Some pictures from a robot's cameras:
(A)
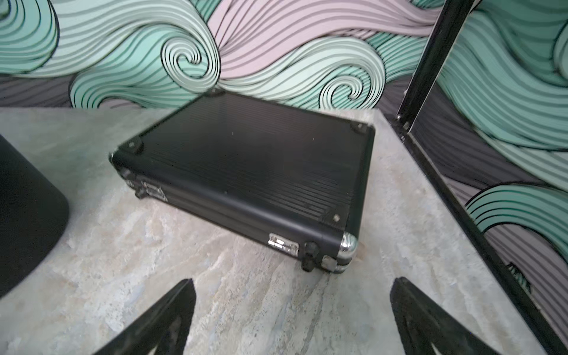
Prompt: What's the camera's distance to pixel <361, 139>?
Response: about 29.0 centimetres

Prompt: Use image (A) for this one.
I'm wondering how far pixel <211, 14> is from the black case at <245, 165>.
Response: about 30.2 centimetres

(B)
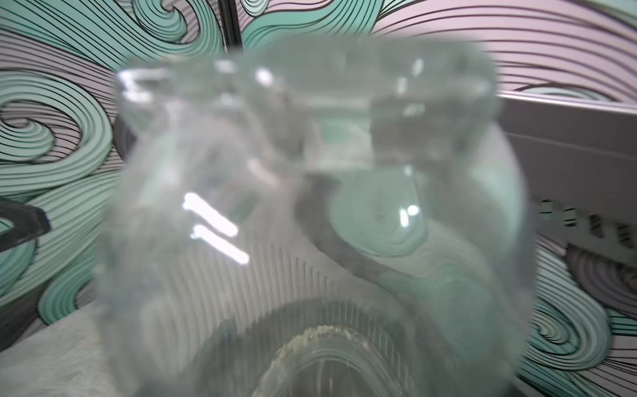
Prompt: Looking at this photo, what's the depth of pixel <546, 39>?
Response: about 22.6 centimetres

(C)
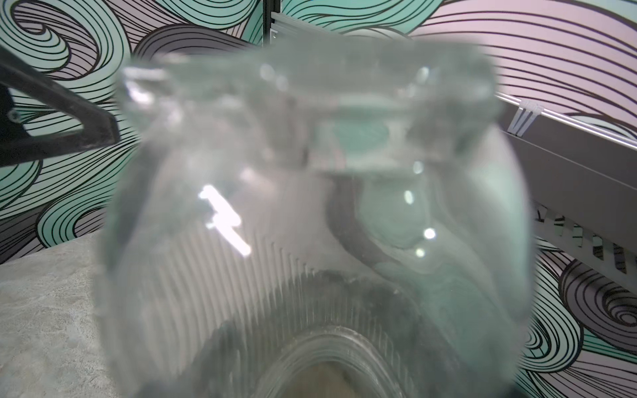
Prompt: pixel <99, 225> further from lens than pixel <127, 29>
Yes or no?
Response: yes

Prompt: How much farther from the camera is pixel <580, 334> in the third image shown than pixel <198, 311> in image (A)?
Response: 14.0 centimetres

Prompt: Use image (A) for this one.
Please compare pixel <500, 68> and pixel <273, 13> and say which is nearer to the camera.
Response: pixel <500, 68>

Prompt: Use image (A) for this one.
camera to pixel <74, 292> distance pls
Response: about 19.1 centimetres

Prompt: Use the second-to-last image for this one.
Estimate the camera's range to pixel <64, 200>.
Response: about 43.5 centimetres

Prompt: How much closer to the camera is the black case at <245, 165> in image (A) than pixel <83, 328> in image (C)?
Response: 11.1 centimetres

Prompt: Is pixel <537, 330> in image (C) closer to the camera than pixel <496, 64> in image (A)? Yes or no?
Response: no

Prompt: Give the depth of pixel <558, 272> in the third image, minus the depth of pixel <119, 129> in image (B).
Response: -14.4 centimetres

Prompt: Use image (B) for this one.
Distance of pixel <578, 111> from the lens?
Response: about 21.3 centimetres

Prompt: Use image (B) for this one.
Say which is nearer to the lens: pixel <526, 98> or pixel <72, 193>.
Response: pixel <526, 98>

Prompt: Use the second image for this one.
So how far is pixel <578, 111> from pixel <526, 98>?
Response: about 4.3 centimetres

